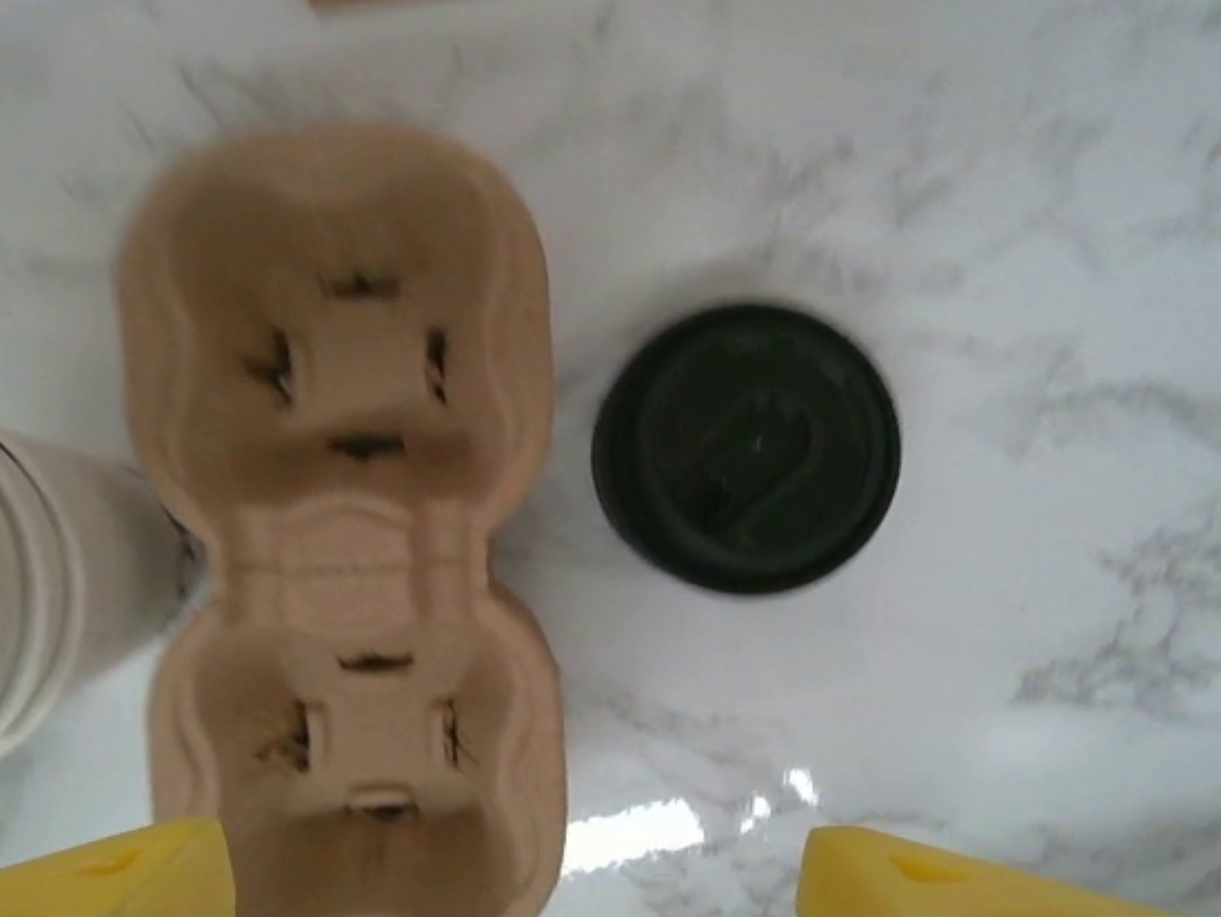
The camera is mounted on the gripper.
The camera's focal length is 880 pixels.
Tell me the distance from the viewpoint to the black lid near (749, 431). Roughly 25.1 cm from the viewpoint.
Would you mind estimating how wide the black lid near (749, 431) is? Best guess: 8.6 cm.
